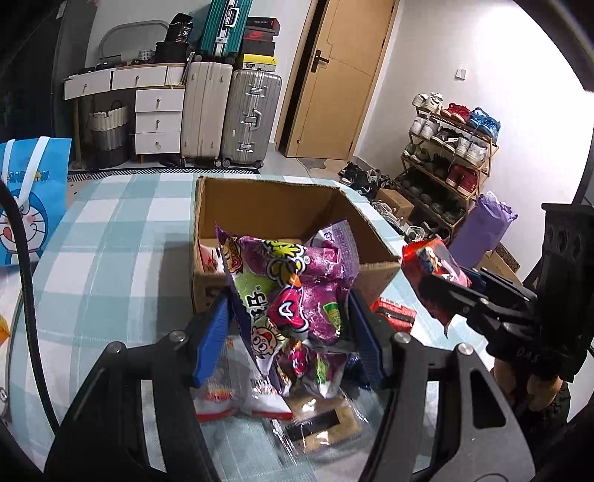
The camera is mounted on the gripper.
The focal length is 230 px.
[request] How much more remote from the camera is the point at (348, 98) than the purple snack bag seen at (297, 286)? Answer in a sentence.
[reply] Relative to the camera, the point at (348, 98) is deeper than the purple snack bag seen at (297, 286) by 232 cm.
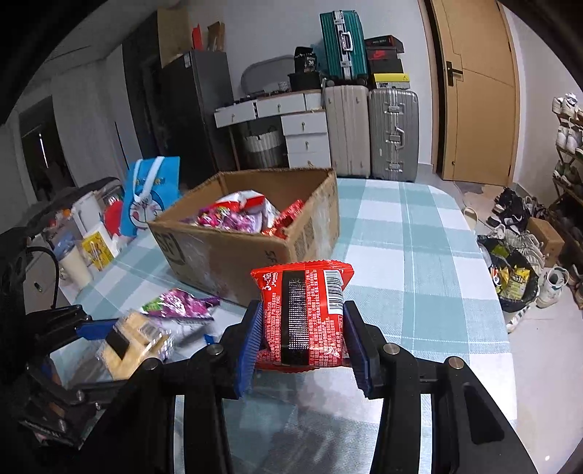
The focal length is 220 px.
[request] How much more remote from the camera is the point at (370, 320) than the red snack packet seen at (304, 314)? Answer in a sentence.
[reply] Relative to the camera, the point at (370, 320) is deeper than the red snack packet seen at (304, 314) by 13 cm.
